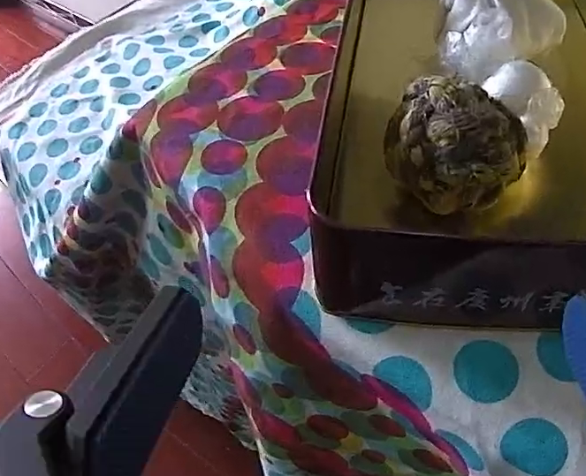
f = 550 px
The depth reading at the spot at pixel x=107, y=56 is five hundred seventy-nine millimetres.
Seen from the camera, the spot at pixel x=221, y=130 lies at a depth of two hundred seventy-one millimetres.
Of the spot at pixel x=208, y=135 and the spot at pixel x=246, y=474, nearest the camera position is the spot at pixel x=208, y=135.
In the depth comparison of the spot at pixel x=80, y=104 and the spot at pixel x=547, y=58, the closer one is the spot at pixel x=547, y=58.
